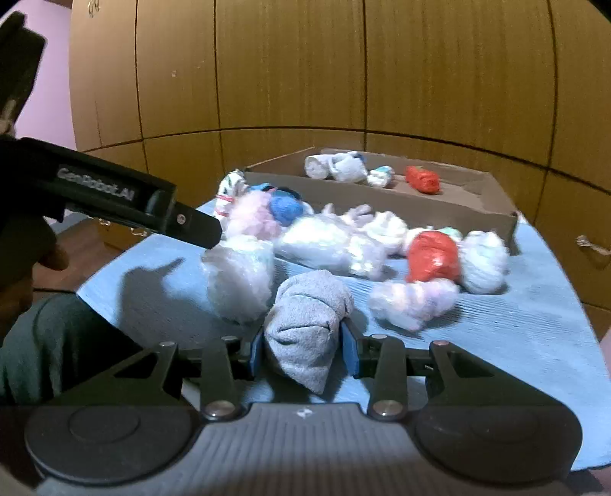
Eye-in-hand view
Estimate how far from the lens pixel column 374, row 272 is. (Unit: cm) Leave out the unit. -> 20.1
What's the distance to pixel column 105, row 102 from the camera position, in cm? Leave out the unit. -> 73.9
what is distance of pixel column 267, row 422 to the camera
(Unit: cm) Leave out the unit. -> 5.4
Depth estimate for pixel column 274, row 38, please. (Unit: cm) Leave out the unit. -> 43.2
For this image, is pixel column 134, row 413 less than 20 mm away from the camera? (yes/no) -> No
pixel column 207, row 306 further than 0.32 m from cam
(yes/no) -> No
